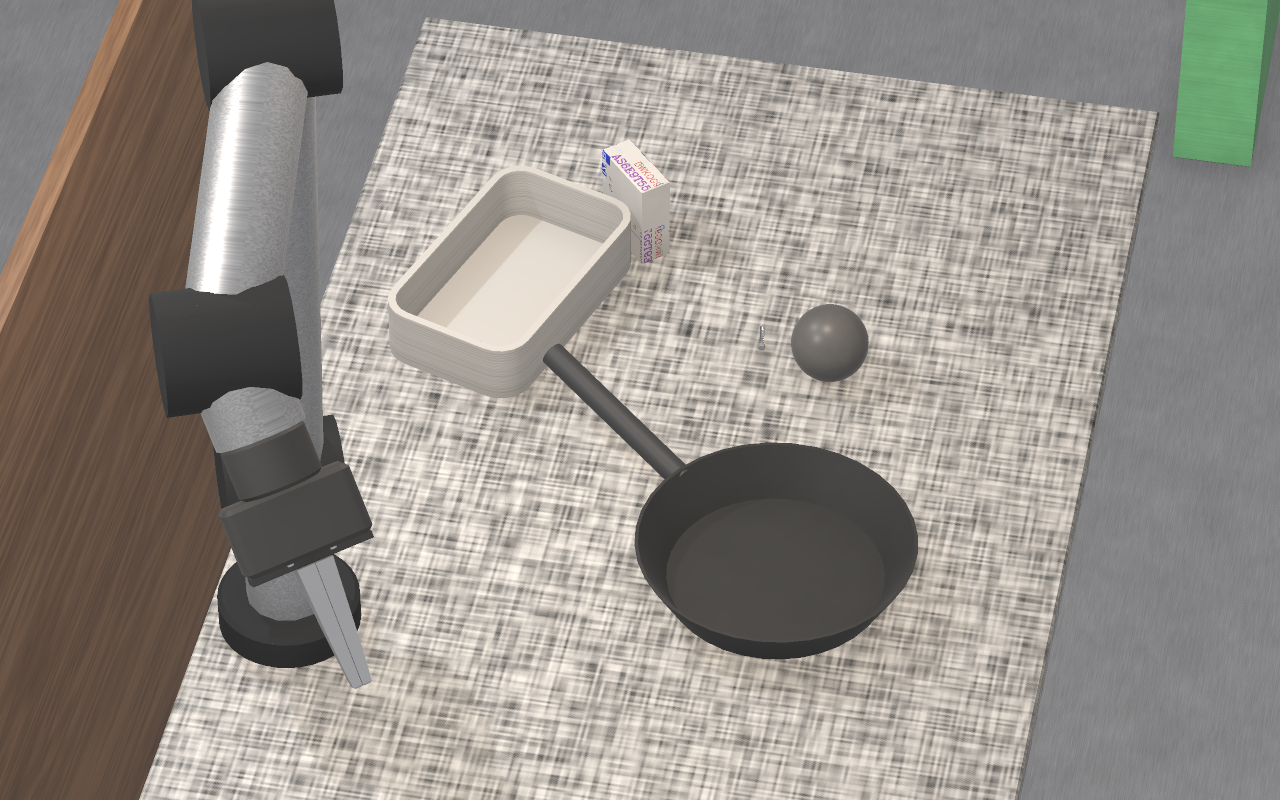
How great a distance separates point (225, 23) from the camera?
3999 mm

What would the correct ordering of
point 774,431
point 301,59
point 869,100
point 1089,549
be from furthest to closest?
point 1089,549
point 869,100
point 774,431
point 301,59

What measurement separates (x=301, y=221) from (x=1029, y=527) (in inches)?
32.09

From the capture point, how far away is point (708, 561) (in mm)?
4640

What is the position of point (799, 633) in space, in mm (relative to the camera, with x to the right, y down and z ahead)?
(134, 196, 4578)

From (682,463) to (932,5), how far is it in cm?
181.0

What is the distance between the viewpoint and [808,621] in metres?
4.59

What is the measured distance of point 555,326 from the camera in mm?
4809

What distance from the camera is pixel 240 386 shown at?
3.95 meters

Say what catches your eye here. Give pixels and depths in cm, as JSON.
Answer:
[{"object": "box", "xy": [640, 198], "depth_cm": 487.0}, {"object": "bin", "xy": [509, 281], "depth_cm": 490.1}]

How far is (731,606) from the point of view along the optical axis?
4601mm

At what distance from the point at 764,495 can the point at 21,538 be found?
0.64 m

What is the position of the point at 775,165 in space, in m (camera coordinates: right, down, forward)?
(0.125, -0.216, 5.022)

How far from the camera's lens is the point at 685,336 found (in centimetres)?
485.2

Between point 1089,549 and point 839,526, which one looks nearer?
point 839,526

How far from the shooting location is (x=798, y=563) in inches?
182.61

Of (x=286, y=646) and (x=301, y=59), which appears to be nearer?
(x=301, y=59)

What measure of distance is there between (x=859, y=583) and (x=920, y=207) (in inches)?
19.41
